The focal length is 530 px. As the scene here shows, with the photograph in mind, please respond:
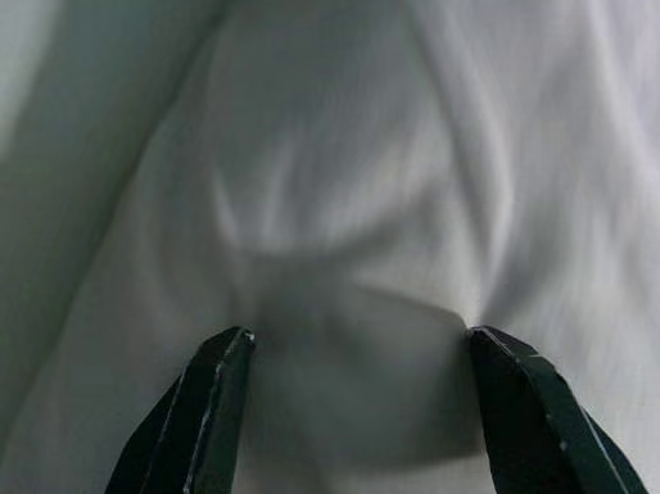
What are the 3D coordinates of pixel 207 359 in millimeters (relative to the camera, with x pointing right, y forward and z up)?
(-22, 93, -20)

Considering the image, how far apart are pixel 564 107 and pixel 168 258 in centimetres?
10.0

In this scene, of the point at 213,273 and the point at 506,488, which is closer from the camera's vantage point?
the point at 506,488

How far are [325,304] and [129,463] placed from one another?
5.1cm

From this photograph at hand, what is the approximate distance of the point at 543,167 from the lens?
122mm

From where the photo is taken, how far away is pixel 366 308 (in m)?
0.111

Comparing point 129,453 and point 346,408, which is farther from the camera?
point 346,408

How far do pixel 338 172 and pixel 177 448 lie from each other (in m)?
0.072

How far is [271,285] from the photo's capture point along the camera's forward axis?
0.114 meters

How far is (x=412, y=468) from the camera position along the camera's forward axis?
10.1cm

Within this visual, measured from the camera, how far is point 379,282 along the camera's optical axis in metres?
0.112

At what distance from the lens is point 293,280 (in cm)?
11.4

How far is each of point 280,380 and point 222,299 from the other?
0.072ft

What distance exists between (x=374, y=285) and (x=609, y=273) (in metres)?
0.058

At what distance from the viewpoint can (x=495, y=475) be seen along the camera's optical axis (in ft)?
0.311

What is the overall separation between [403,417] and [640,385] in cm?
5.9

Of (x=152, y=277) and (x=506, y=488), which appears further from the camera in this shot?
(x=152, y=277)

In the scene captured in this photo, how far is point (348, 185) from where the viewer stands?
0.401 feet

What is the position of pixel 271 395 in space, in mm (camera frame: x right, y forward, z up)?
(-12, 109, -31)

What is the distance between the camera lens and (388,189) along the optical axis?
0.121 meters

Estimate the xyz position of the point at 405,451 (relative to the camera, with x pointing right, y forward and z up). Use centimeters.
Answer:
(1.5, 10.3, -4.0)
